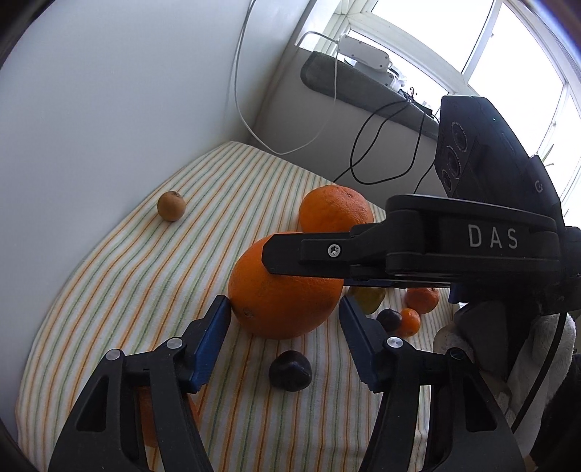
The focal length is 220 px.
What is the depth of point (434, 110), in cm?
87.9
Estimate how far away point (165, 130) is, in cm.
15.9
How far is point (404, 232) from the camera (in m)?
0.052
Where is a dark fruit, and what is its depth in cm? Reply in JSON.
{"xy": [290, 370], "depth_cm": 10.6}
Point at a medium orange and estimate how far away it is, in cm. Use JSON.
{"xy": [287, 301], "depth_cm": 10.1}
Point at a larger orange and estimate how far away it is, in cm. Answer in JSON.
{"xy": [336, 208], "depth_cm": 19.0}
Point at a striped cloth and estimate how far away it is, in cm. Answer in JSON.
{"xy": [145, 290], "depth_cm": 12.1}
